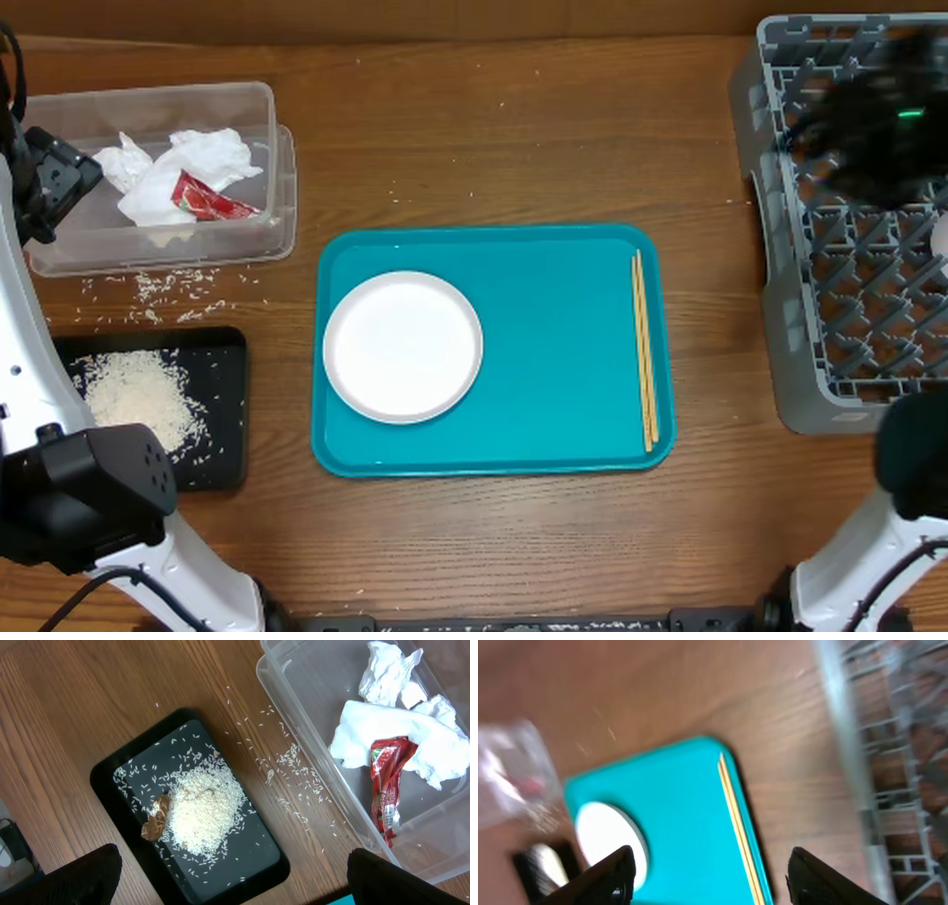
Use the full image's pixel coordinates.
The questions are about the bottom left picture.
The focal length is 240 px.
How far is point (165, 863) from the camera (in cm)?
37.5
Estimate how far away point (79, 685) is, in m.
0.368
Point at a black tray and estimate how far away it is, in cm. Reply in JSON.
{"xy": [258, 860], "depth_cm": 36.0}
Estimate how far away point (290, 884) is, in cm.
35.9
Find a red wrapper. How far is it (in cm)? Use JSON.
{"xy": [386, 781], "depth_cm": 29.5}
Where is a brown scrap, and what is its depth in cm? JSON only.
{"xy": [154, 824], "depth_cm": 34.8}
